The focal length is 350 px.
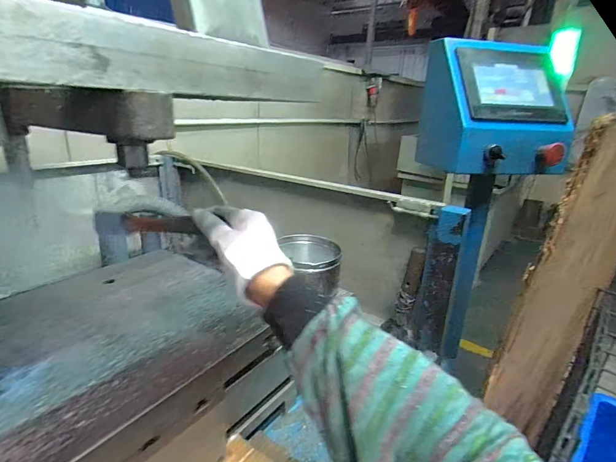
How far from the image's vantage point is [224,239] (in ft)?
1.06

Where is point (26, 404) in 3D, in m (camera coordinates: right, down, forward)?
(-0.254, 0.157, 0.321)

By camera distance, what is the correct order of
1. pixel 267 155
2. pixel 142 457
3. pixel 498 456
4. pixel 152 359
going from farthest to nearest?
pixel 267 155, pixel 152 359, pixel 142 457, pixel 498 456

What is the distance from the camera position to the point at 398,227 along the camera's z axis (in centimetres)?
71.6

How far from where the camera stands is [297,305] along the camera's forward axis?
0.30 meters

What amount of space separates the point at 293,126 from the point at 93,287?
5.706 feet

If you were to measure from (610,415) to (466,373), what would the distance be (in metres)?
0.29

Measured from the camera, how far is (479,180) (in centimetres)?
72.3

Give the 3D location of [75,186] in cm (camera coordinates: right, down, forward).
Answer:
(-58.1, -11.1, 88.8)

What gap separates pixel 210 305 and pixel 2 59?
0.38 metres

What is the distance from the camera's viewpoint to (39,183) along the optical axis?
2.708ft

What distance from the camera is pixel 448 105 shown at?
676 mm

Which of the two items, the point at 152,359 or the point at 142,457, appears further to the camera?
the point at 152,359

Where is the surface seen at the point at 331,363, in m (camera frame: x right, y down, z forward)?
(0.019, 0.104, 0.277)

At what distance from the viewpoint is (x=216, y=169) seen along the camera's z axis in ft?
3.16

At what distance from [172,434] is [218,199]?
69.7 centimetres

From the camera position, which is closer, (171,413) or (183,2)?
(183,2)

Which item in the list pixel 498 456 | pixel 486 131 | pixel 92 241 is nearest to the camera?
pixel 498 456

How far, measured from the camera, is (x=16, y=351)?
38.5 cm

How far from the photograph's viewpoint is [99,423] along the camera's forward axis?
0.31 metres

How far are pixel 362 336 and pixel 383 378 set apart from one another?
3.5cm

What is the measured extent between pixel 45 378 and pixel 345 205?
0.59 meters

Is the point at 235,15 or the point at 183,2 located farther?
the point at 235,15
